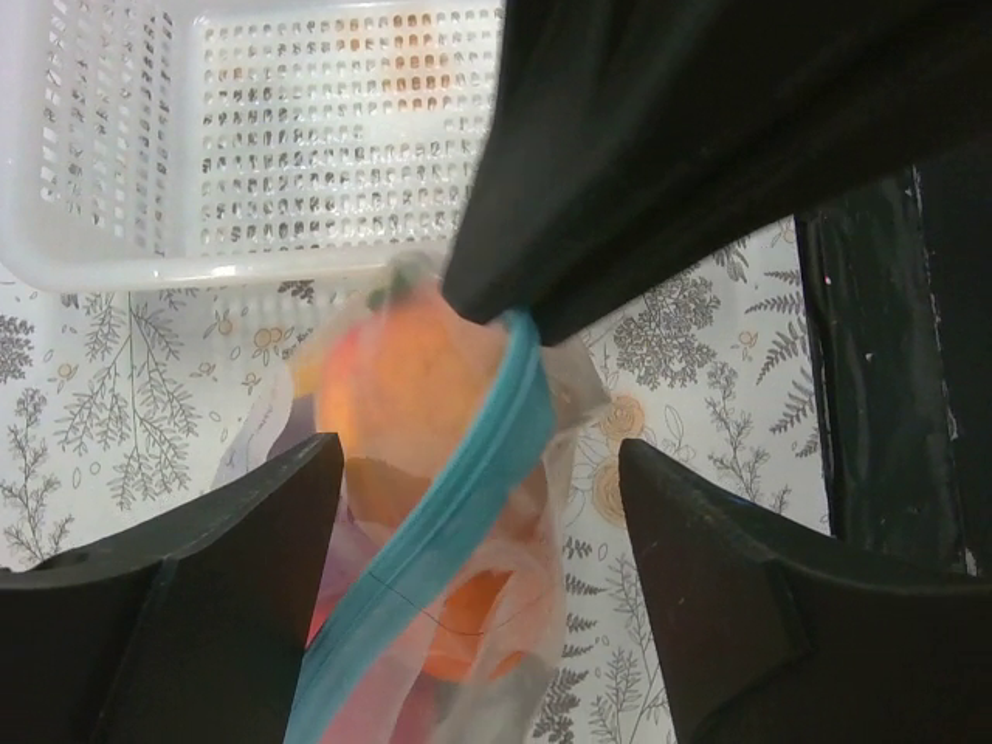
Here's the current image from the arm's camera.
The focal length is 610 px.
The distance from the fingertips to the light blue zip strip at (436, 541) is 1.8 inches.
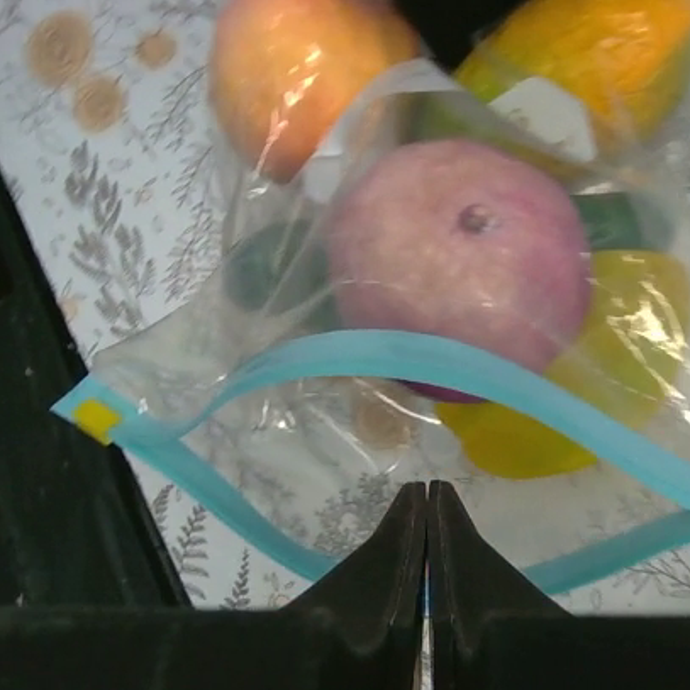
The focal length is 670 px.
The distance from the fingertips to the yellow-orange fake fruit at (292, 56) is 6.2 inches.
